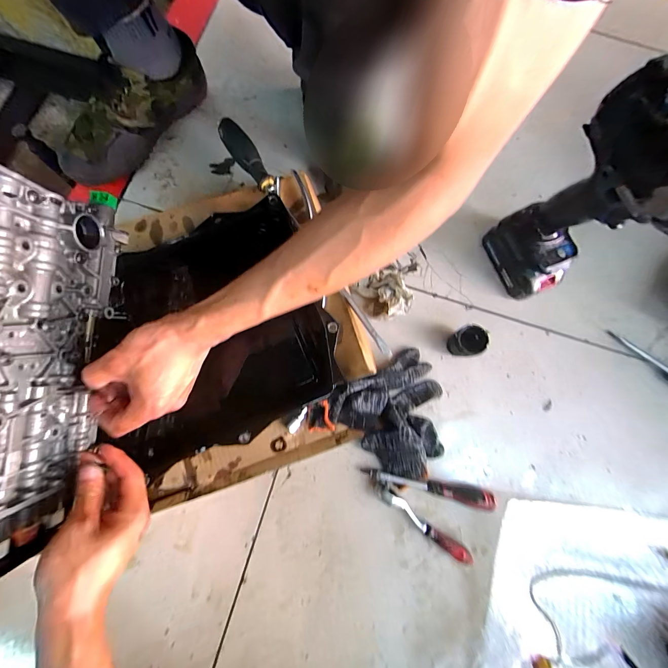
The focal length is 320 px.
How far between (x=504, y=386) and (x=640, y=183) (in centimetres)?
25.6

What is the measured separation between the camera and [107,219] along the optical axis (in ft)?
1.17

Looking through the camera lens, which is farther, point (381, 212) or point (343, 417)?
point (343, 417)

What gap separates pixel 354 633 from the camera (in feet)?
1.21

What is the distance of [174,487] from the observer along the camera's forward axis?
0.39 m

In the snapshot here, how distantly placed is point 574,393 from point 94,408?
55.0 centimetres

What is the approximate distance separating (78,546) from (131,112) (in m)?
0.51

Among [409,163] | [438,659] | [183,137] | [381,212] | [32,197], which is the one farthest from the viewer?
[183,137]

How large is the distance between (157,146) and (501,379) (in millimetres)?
609

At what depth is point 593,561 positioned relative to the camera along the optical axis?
14.76 inches

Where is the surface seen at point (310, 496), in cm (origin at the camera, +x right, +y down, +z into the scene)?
(-2.9, 20.7, 40.2)

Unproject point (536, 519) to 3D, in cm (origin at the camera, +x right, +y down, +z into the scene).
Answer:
(24.1, 22.1, 37.5)

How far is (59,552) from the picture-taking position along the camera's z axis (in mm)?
253

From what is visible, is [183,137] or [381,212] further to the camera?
[183,137]

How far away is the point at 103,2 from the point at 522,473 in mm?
731

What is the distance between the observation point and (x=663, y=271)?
1.432 feet

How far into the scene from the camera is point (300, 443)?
1.344 ft

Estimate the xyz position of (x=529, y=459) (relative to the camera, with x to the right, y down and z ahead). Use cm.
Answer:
(24.8, 15.9, 39.9)

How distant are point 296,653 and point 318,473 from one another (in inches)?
7.67

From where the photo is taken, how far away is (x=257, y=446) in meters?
0.41

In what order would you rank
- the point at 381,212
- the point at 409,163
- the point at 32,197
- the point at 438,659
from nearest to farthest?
the point at 409,163 < the point at 381,212 < the point at 32,197 < the point at 438,659

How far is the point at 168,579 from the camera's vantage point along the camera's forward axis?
1.248ft
